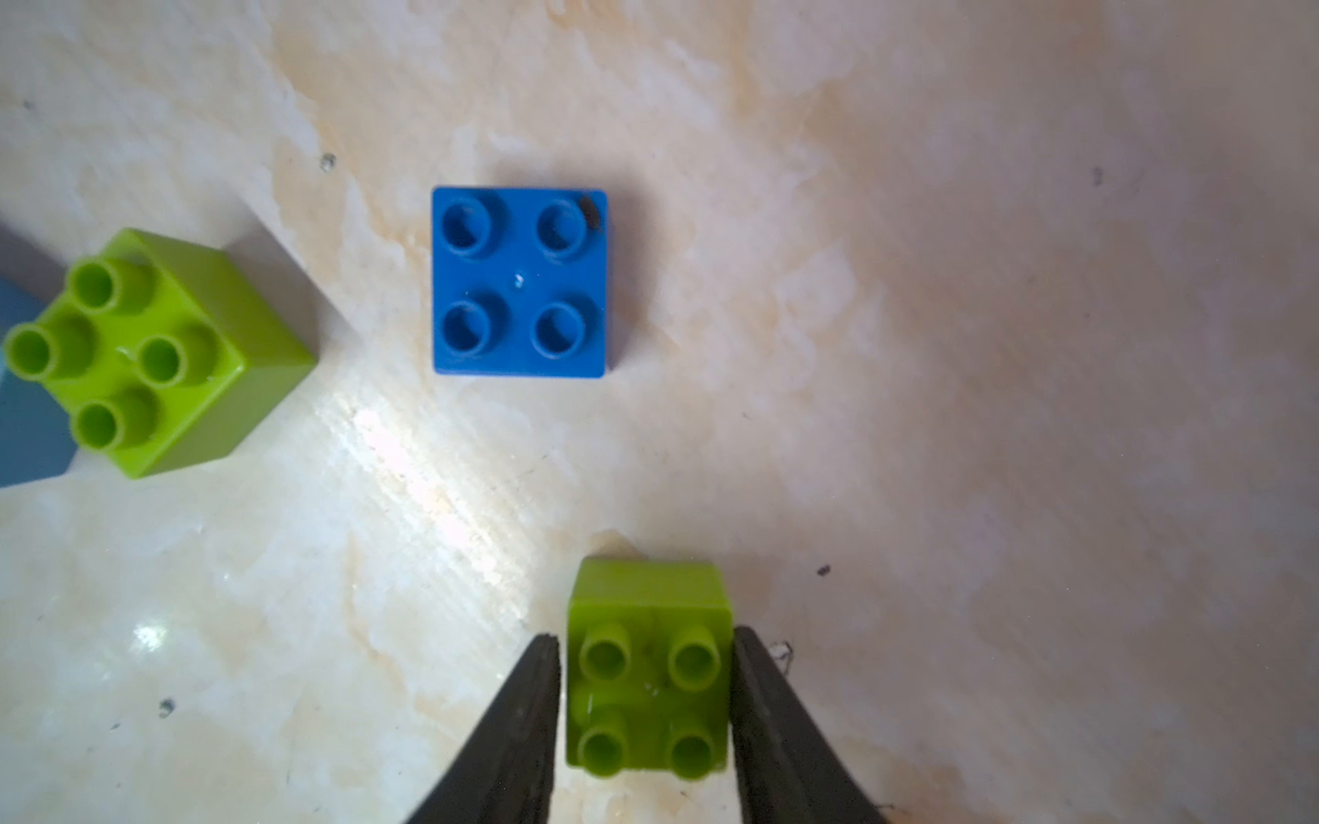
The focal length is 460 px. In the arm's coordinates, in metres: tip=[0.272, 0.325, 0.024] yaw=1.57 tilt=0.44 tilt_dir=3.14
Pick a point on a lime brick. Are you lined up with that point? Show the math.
Lime brick: pixel (650, 704)
Where the gripper would land: (645, 659)
Error right in the image ≈ 0.001 m
Error up in the image ≈ -0.002 m
Image right, in the arm's axes = (cos(yaw), sin(yaw)) = (cos(1.57), sin(1.57)) = (0.001, 1.000)
Image up, in the arm's axes = (-sin(yaw), cos(yaw)) = (-1.000, 0.001)
Move = error right × image right + error up × image up = 0.001 × (0.001, 1.000) + (-0.002) × (-1.000, 0.001) = (0.002, 0.001) m
Target = tip + move = (0.272, 0.325) + (0.002, 0.001) = (0.274, 0.326) m
Length of the move = √(0.002² + 0.001²) = 0.002 m
Lined up (within 0.02 m)? 0.002 < 0.02, so yes
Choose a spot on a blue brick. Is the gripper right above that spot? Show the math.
Blue brick: pixel (519, 279)
Where the gripper would land: (645, 659)
Error right in the image ≈ -0.023 m
Error up in the image ≈ 0.071 m
Image right, in the arm's axes = (cos(yaw), sin(yaw)) = (cos(1.57), sin(1.57)) = (0.001, 1.000)
Image up, in the arm's axes = (-sin(yaw), cos(yaw)) = (-1.000, 0.001)
Move = error right × image right + error up × image up = -0.023 × (0.001, 1.000) + 0.071 × (-1.000, 0.001) = (-0.071, -0.023) m
Target = tip + move = (0.272, 0.325) + (-0.071, -0.023) = (0.201, 0.302) m
Length of the move = √((-0.071)² + (-0.023)²) = 0.075 m
Lined up (within 0.02 m)? 0.075 ≥ 0.02, so no
